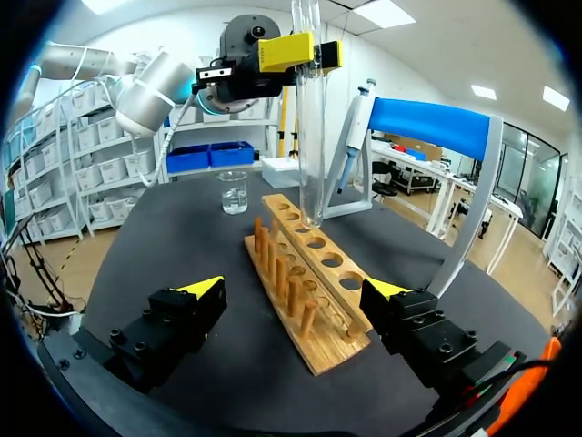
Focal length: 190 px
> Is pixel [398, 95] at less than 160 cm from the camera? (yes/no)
no
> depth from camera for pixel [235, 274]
26.0 cm
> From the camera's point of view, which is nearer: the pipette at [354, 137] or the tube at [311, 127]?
the tube
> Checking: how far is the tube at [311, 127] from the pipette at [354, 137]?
20.4 cm
